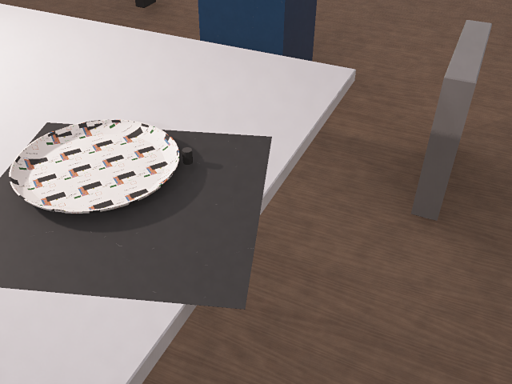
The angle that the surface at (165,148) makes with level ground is 25°.
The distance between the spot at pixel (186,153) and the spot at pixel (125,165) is 4.0 in.
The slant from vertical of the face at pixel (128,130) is 62°.
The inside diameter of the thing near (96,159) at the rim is 10.0 in.
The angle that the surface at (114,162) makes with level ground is 0°.
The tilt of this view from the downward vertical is 53°.
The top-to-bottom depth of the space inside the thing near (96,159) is 0.6 in.
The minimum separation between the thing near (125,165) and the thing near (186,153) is 0.2 in.
